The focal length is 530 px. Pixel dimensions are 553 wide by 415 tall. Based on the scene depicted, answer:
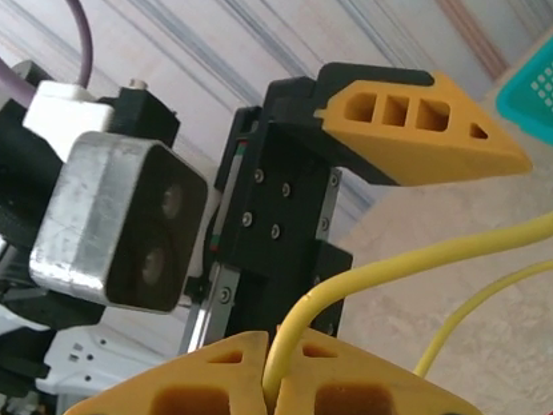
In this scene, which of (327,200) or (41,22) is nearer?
(327,200)

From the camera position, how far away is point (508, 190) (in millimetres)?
639

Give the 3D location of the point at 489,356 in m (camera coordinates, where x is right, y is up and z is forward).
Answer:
(0.217, -0.151, 0.550)

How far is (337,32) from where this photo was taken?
28.36 inches

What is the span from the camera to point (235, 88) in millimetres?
718

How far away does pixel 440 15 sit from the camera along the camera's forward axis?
750 mm

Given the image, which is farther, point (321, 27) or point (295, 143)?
point (321, 27)

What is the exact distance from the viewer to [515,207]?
0.620m

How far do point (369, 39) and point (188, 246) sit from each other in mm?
652

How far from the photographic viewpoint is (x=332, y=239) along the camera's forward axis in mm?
880

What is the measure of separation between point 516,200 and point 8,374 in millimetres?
559

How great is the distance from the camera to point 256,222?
18.4 centimetres

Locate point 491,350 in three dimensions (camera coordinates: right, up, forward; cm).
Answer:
(22.0, -14.5, 55.2)

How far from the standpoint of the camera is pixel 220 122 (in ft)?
2.415

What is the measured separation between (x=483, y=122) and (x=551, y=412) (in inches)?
16.72

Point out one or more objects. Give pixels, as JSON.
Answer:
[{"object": "yellow cable", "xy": [447, 252]}]

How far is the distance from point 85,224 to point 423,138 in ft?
0.336
